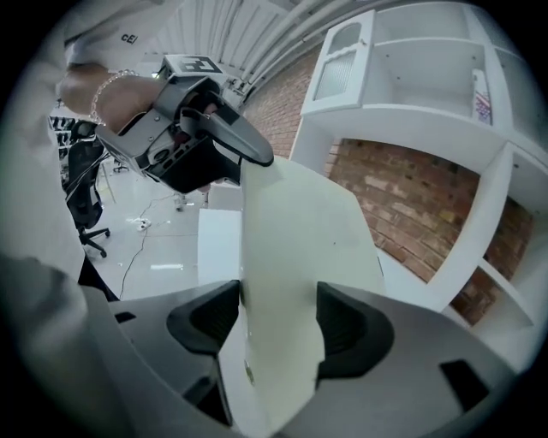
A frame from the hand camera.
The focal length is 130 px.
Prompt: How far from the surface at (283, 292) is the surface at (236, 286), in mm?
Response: 40

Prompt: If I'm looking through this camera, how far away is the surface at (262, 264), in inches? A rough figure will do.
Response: 4

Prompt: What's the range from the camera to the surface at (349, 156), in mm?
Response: 611

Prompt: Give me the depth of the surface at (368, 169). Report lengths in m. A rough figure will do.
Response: 0.53

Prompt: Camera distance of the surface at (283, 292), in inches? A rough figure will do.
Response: 4

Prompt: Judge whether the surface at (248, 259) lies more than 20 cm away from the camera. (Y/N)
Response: N.

